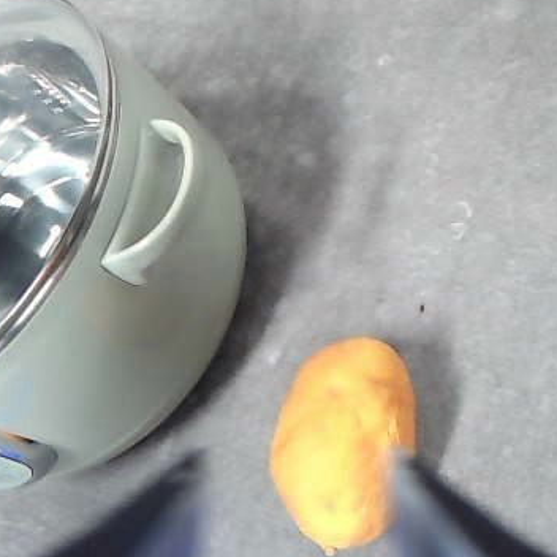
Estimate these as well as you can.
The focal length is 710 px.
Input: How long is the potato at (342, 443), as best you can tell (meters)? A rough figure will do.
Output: 0.09 m.
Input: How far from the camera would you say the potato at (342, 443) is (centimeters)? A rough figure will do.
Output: 29 cm.
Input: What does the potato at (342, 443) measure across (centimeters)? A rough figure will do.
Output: 5 cm.
